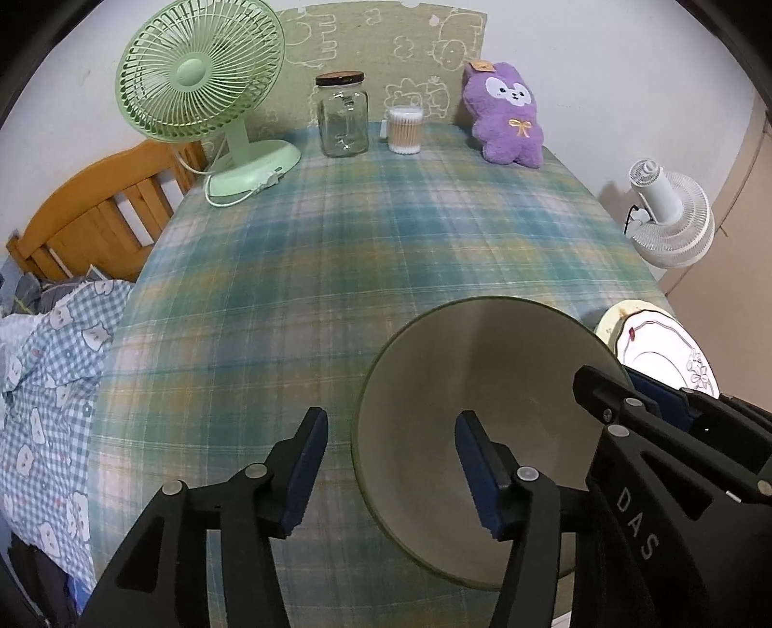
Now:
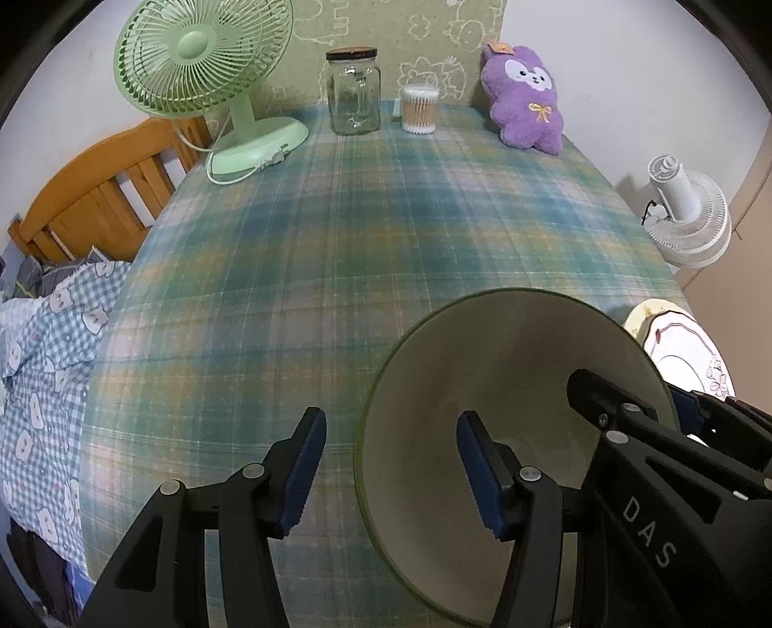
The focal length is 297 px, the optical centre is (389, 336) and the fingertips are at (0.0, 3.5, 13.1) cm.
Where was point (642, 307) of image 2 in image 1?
[616, 308]
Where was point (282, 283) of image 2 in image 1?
[282, 300]
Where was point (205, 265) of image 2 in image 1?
[208, 284]
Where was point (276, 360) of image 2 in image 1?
[278, 370]
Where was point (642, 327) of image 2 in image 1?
[616, 327]
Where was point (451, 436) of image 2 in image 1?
[446, 434]
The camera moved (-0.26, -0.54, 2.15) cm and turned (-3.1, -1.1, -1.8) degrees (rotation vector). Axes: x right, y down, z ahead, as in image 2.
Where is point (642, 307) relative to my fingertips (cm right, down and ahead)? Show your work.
Same point in image 1: (616, 308)
Lens distortion: too large to triangulate
Estimated depth ≈ 17.7 cm
Right of the camera ≈ 20.7 cm
Down from the camera ≈ -2.4 cm
Offset = (right, down, depth) − fingertips = (20.7, -2.4, 17.7) − (0.0, 3.5, 13.1) = (20.7, -5.9, 4.6) cm
Would the fingertips close on that exact spot? no
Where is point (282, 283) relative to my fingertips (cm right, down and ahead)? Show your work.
Same point in image 1: (282, 300)
Lens distortion: small
With the camera's turn undone = (282, 300) rotated by (3.1, 1.1, 1.8) degrees = (289, 281)
Shift in x = 289 − 282 = 7 px, too small to triangulate
Estimated depth ≈ 23.3 cm
Right of the camera ≈ -8.9 cm
Down from the camera ≈ -4.4 cm
Offset = (right, down, depth) − fingertips = (-8.9, -4.4, 23.3) − (0.0, 3.5, 13.1) = (-8.9, -7.9, 10.2) cm
Would the fingertips close on that exact spot? no
